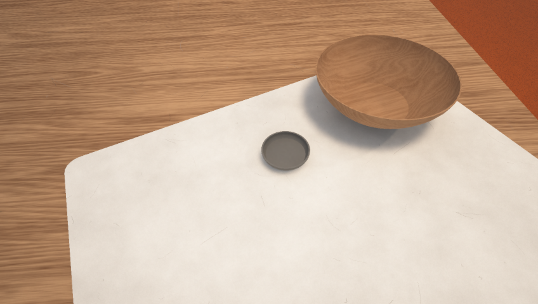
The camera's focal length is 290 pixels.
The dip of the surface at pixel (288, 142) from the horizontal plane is 1°.
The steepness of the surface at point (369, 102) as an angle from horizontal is 0°.
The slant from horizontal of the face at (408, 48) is 68°.
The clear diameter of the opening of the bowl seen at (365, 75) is 16 cm.
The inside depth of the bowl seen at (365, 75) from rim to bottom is 5 cm.
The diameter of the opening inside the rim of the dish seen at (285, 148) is 5 cm.
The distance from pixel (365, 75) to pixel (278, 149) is 18 cm.
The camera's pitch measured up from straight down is 39°.
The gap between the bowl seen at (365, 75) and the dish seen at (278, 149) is 5 cm.
